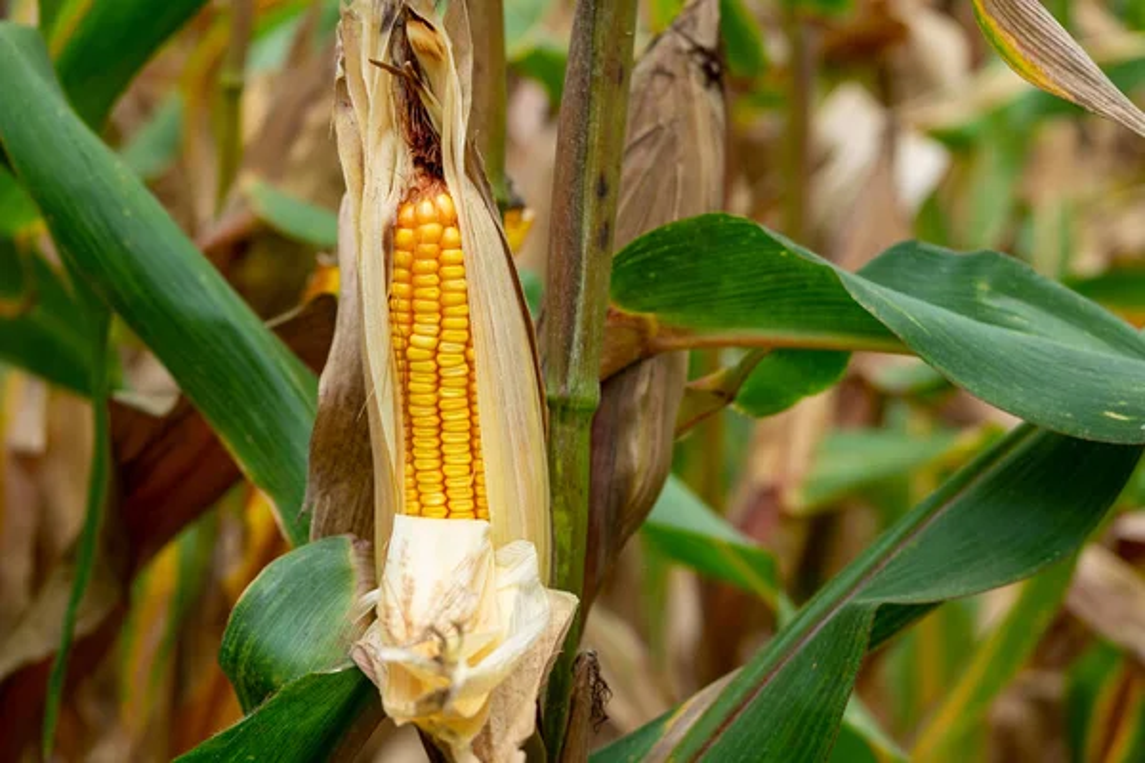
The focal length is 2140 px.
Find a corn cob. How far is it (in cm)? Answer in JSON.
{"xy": [436, 363], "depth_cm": 95.0}
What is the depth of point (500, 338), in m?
0.962
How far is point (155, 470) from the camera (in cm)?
134.0
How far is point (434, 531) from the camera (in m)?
0.929
